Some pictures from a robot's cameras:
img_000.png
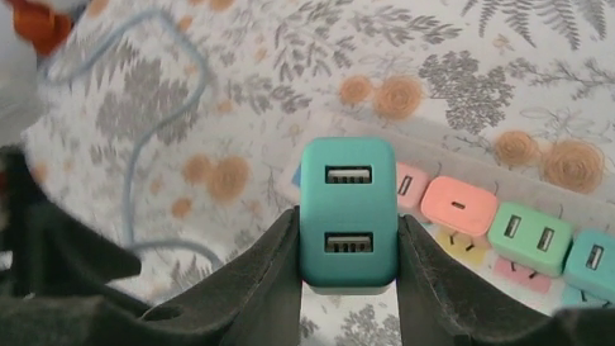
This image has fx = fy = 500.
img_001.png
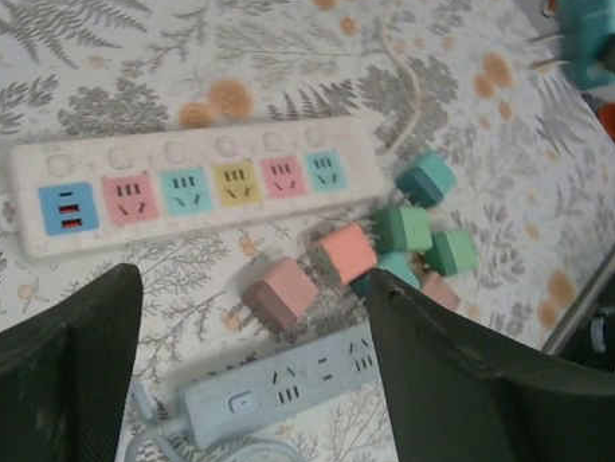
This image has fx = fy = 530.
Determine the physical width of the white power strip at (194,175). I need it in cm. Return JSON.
{"answer_cm": 7.8}

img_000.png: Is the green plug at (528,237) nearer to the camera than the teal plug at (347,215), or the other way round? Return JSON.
{"answer": "teal plug"}

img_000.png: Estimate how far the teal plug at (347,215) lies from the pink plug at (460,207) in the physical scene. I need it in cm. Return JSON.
{"answer_cm": 16.8}

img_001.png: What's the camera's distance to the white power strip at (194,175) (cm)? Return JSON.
{"answer_cm": 39.5}

